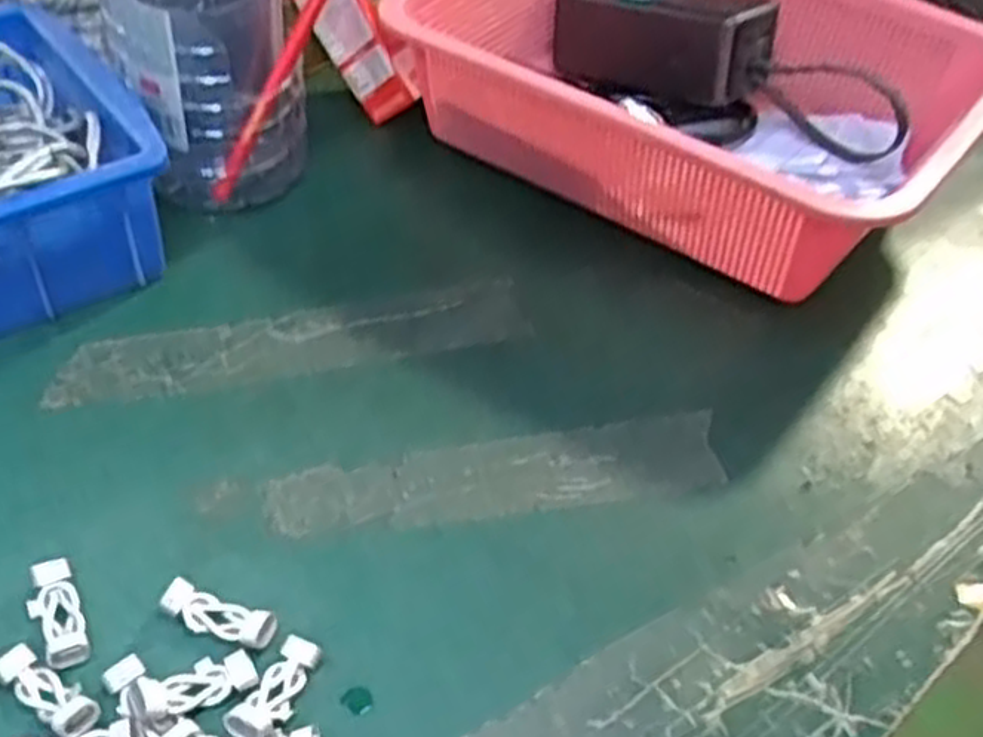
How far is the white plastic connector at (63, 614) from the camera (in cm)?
38.2
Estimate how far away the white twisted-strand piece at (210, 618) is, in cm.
38.1
